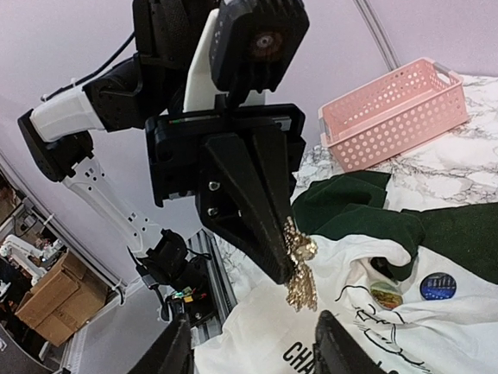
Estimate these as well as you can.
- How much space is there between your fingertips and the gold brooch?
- 34 mm
